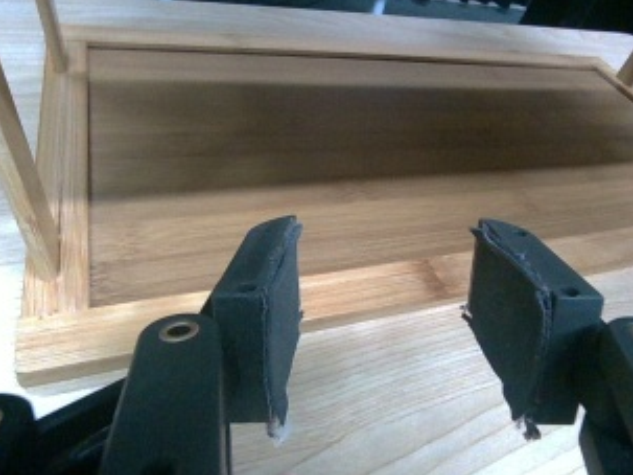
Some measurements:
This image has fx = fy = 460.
**please estimate depth for the bare bottom shelf at [372, 147]**
Its depth is about 262 mm.

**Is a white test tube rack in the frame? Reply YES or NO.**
NO.

**Estimate how far from the lens the surface at [9, 13] is.**
About 301 mm from the camera.

